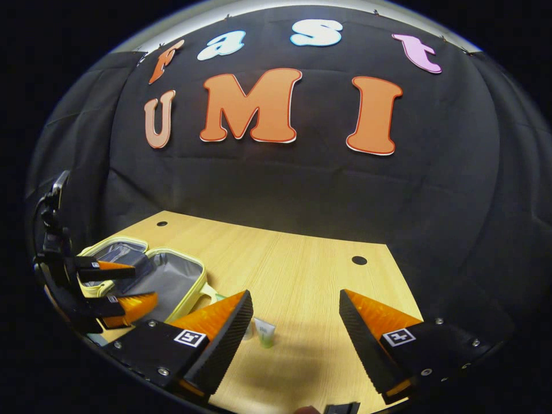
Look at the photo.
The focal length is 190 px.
Operator: Which is the more faraway one, point (263, 132) or point (214, 163)?
a: point (214, 163) b: point (263, 132)
Robot: a
Operator: the depth at point (307, 183)?
a: 10.7 inches b: 2.4 inches c: 5.0 inches d: 22.9 inches
Robot: d
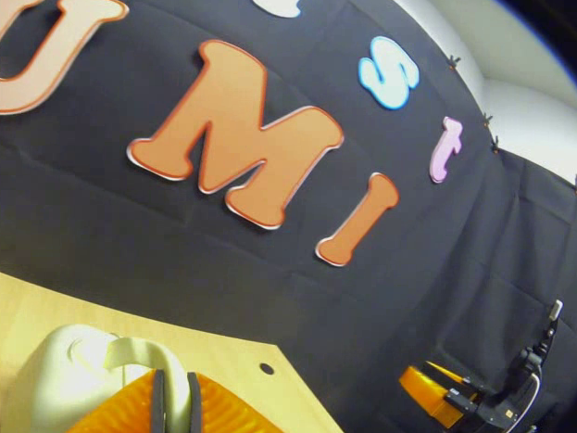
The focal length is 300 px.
Operator: Which is the more faraway one, point (412, 152) or point (335, 171)?
a: point (335, 171) b: point (412, 152)
Robot: b
Operator: the depth at point (347, 115)?
a: 26.7 inches b: 15.1 inches c: 47.0 inches
Robot: a
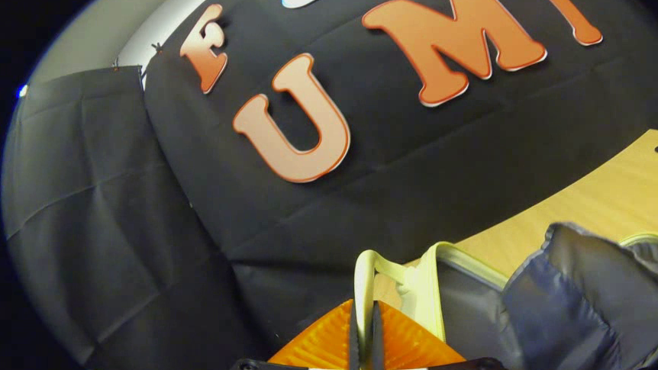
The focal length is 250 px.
Operator: Which is the more faraway one, point (313, 146) or point (217, 205)?
a: point (313, 146) b: point (217, 205)
Robot: b
Operator: the depth at point (530, 41)?
a: 7.5 inches b: 13.4 inches
Robot: b
